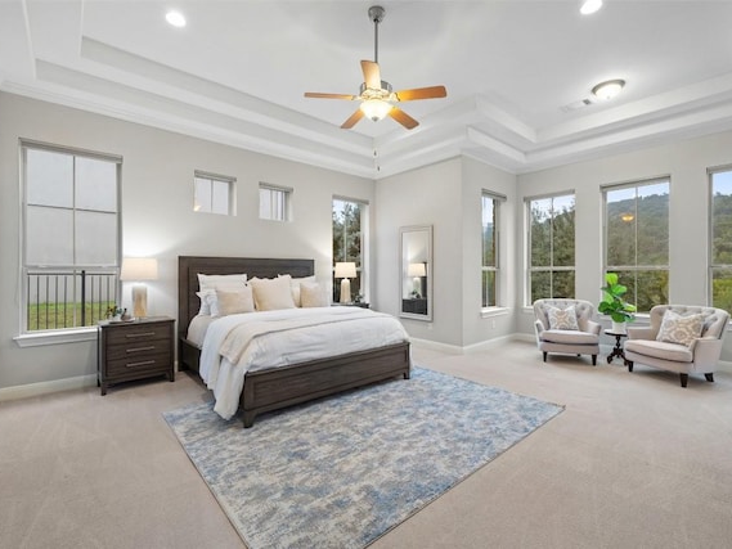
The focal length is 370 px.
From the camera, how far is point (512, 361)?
5.10 metres

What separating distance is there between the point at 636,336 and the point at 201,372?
205 inches

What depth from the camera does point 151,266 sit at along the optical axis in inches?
164

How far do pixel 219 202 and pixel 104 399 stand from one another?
2787 millimetres

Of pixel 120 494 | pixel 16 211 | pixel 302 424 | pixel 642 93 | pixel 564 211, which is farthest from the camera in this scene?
pixel 564 211

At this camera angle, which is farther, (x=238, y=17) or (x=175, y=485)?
(x=238, y=17)

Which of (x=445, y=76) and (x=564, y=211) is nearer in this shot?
(x=445, y=76)

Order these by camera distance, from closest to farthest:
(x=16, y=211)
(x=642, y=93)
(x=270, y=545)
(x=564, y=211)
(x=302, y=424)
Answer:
(x=270, y=545), (x=302, y=424), (x=16, y=211), (x=642, y=93), (x=564, y=211)

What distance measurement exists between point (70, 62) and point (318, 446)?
434 cm

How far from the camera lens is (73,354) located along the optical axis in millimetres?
4020

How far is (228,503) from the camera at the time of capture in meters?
2.04

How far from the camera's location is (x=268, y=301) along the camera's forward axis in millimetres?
4696

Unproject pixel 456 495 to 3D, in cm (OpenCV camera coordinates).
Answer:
(51, 126, 211)

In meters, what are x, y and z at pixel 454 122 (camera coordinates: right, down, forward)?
(1.19, -2.04, 4.97)

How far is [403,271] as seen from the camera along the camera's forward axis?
6.39 metres

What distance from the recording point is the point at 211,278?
482cm

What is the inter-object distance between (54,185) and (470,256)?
17.2 feet

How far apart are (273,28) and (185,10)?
0.72m

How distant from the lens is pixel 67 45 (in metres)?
3.43

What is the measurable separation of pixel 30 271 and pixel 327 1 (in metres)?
3.94

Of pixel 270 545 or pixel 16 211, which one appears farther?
pixel 16 211

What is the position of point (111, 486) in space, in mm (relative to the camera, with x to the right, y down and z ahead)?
(-1500, 1252, 2214)

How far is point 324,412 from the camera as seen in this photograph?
3301 mm
